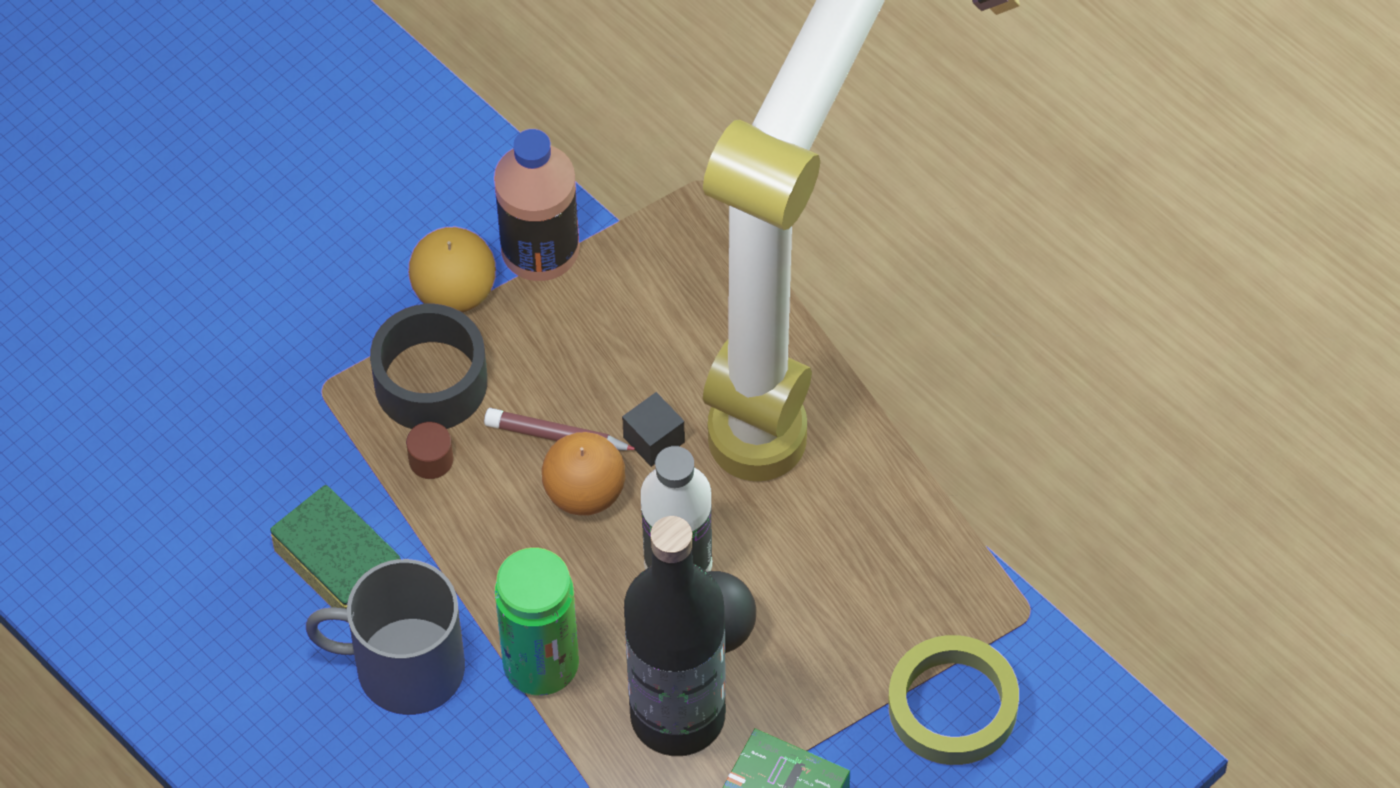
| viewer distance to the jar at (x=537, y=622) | 353 centimetres. |
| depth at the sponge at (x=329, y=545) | 367 centimetres. |
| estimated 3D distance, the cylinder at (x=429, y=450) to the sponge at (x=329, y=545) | 12 centimetres. |
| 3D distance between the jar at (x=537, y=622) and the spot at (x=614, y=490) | 19 centimetres. |
